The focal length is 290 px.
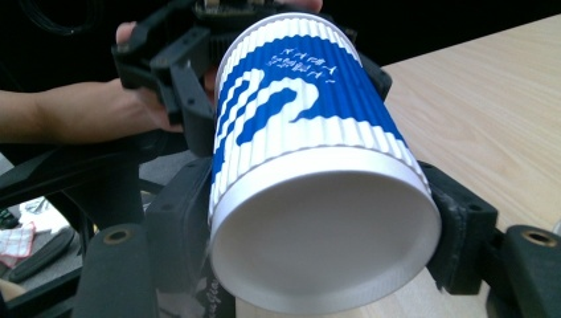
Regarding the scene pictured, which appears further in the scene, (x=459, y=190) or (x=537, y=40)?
(x=537, y=40)

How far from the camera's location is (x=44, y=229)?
139.5 cm

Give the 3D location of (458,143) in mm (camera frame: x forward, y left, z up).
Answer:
(284, -178, 16)

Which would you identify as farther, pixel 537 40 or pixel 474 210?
pixel 537 40

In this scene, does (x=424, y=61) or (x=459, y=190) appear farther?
(x=424, y=61)

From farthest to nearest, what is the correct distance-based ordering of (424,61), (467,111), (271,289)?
(424,61) > (467,111) > (271,289)

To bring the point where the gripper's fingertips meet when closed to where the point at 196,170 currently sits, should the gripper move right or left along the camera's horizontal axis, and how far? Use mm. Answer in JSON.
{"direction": "left", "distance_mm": 34}

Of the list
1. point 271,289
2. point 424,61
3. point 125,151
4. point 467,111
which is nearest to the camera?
point 271,289

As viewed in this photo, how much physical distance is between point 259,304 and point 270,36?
0.268ft

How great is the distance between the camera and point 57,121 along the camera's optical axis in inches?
14.07

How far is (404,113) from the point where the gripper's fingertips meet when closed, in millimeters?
288

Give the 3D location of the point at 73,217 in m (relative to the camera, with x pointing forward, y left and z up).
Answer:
(0.937, 0.677, -0.192)

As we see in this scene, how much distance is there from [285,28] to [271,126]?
46 millimetres

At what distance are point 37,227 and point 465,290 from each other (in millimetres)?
1867

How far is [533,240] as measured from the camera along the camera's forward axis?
0.203 feet

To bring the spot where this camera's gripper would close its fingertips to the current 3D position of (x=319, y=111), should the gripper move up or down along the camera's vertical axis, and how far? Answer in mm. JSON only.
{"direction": "up", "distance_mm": 19}

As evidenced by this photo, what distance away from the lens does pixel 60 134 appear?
0.367m

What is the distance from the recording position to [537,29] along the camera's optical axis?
443mm

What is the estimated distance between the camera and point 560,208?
0.205m

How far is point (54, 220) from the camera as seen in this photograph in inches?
56.50

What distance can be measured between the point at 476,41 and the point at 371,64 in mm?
447

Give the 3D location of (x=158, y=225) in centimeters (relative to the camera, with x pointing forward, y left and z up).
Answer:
(6.7, 2.8, -1.5)

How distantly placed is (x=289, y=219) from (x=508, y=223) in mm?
217

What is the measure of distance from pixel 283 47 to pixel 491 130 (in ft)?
0.960

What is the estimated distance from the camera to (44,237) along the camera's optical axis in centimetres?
136.0

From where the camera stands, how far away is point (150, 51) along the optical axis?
137 mm

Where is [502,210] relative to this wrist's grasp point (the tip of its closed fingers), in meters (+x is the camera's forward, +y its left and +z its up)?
(0.102, -0.159, -0.030)
